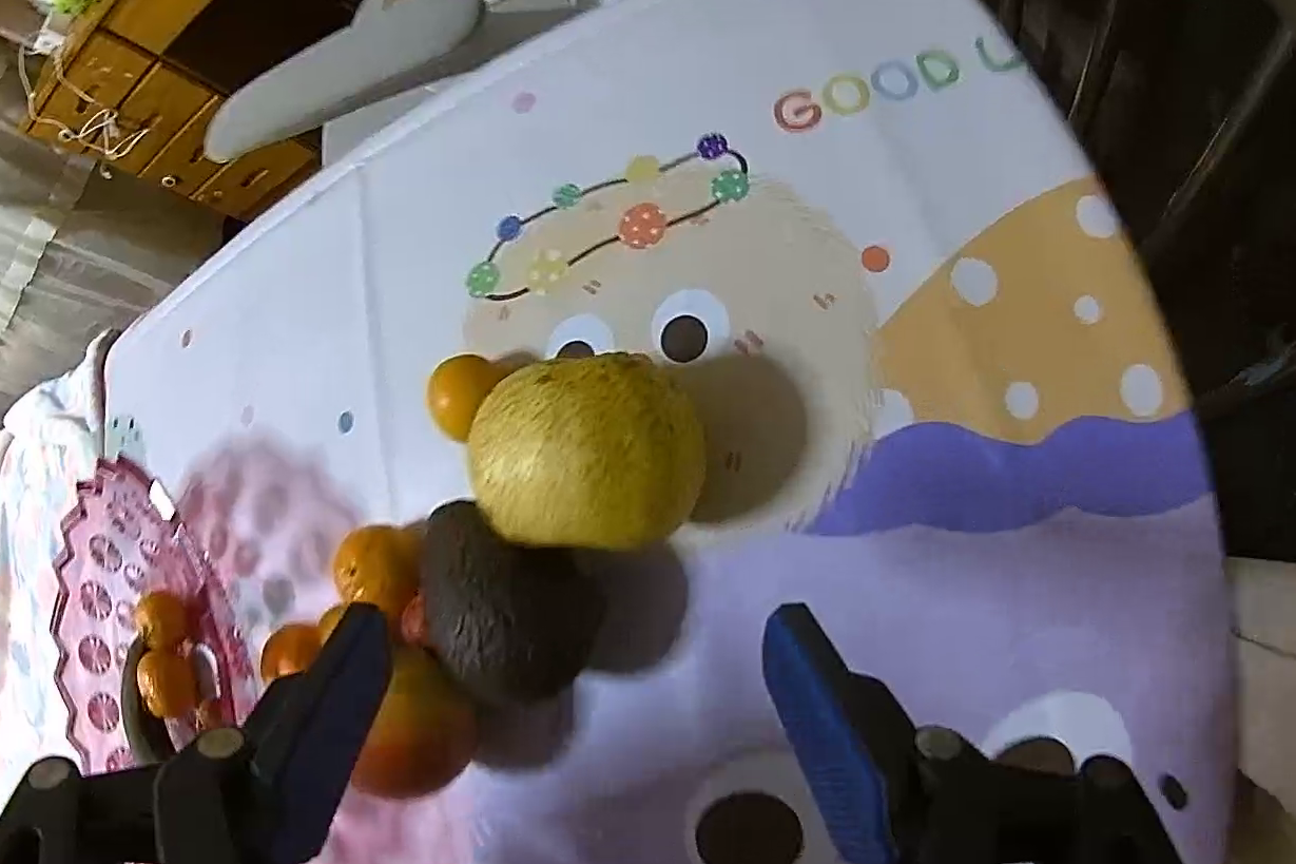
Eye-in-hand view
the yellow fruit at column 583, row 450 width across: 6.9 cm
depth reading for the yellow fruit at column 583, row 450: 17.2 cm
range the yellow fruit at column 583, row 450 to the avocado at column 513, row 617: 5.8 cm
